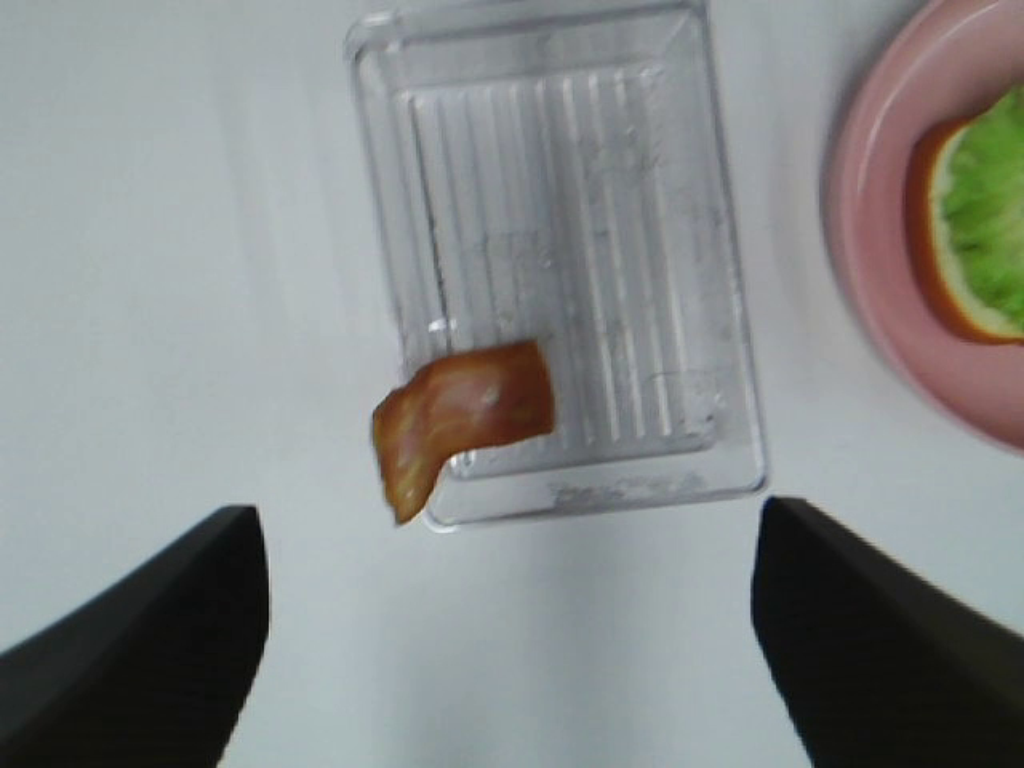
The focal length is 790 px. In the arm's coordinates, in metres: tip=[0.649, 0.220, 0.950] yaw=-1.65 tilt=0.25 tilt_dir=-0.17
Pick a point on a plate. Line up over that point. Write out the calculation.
Plate: pixel (954, 60)
Going straight down, the gripper lands at: (487, 362)
Error right in the image ≈ 0.190 m
Error up in the image ≈ 0.130 m
Image right, in the arm's axes = (cos(yaw), sin(yaw)) = (cos(-1.65), sin(-1.65)) = (-0.079, -0.997)
Image up, in the arm's axes = (-sin(yaw), cos(yaw)) = (0.997, -0.079)
Move = error right × image right + error up × image up = 0.190 × (-0.079, -0.997) + 0.130 × (0.997, -0.079) = (0.115, -0.200) m
Target = tip + move = (0.649, 0.220) + (0.115, -0.200) = (0.764, 0.020) m
Length of the move = √(0.115² + (-0.200)²) = 0.231 m
Lined up before the move (within 0.02 m)? 0.231 ≥ 0.02, so no
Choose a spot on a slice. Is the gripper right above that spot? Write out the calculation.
Slice: pixel (965, 175)
Going straight down, the gripper lands at: (487, 362)
Error right in the image ≈ 0.187 m
Error up in the image ≈ 0.082 m
Image right, in the arm's axes = (cos(yaw), sin(yaw)) = (cos(-1.65), sin(-1.65)) = (-0.079, -0.997)
Image up, in the arm's axes = (-sin(yaw), cos(yaw)) = (0.997, -0.079)
Move = error right × image right + error up × image up = 0.187 × (-0.079, -0.997) + 0.082 × (0.997, -0.079) = (0.067, -0.193) m
Target = tip + move = (0.649, 0.220) + (0.067, -0.193) = (0.716, 0.027) m
Length of the move = √(0.067² + (-0.193)²) = 0.204 m
Lined up (within 0.02 m)? 0.204 ≥ 0.02, so no
